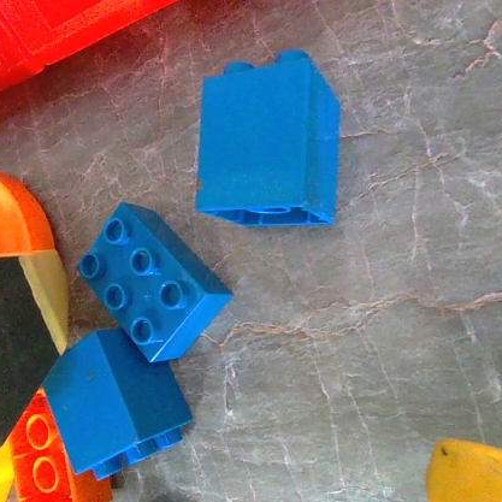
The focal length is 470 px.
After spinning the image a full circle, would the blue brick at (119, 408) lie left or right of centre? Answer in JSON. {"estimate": "left"}
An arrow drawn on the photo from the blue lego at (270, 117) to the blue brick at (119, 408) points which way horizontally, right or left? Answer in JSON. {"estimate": "left"}
